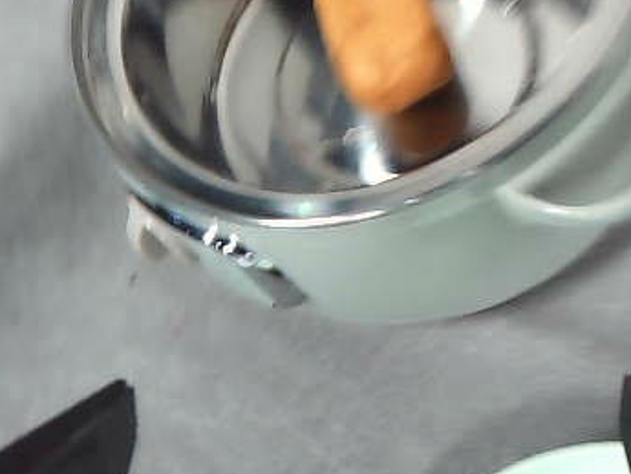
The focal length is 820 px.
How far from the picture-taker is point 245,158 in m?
0.396

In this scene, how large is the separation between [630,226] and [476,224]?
12.7cm

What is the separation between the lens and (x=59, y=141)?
518mm

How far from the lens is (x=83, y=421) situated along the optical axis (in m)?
0.112

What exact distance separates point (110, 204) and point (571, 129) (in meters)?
0.301

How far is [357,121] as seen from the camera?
1.311ft

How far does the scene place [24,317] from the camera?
477 millimetres

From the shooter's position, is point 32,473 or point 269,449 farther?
point 269,449

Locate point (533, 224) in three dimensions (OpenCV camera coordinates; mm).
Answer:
(76, -4, 284)

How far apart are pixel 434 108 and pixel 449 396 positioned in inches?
5.21

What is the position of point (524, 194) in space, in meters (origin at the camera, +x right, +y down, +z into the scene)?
(0.068, -0.014, 0.263)

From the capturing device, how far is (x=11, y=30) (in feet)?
1.877

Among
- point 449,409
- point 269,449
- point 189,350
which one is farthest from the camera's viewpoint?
point 189,350

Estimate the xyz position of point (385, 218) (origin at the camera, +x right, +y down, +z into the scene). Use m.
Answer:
(0.022, -0.006, 0.266)

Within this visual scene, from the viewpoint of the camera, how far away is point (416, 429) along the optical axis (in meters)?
0.371

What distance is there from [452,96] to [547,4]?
59 millimetres

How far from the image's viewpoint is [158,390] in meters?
0.428

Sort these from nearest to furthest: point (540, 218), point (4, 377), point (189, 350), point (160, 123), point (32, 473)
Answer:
point (32, 473) → point (540, 218) → point (160, 123) → point (189, 350) → point (4, 377)

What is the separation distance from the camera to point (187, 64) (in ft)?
1.244

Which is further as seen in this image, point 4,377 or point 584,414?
point 4,377

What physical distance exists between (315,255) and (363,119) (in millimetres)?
127

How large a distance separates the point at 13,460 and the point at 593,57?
215 millimetres

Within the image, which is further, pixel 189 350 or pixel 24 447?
pixel 189 350
